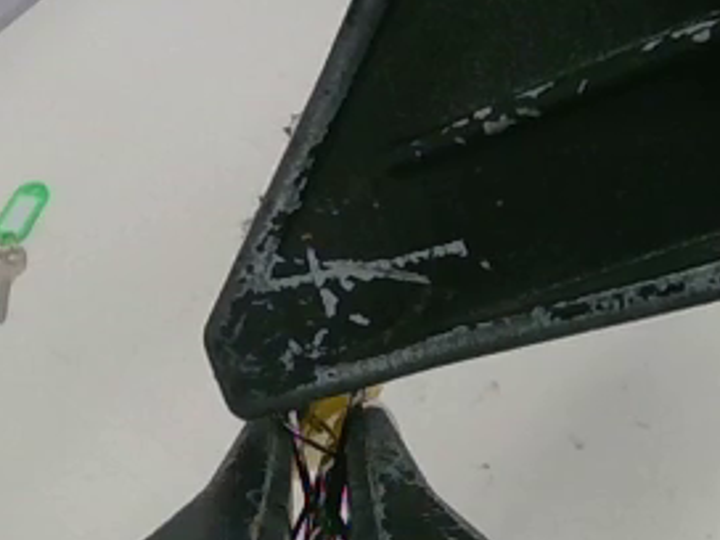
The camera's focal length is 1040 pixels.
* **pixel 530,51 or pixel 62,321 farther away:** pixel 62,321
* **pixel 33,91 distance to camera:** 0.695 m
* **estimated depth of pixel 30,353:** 0.561 m
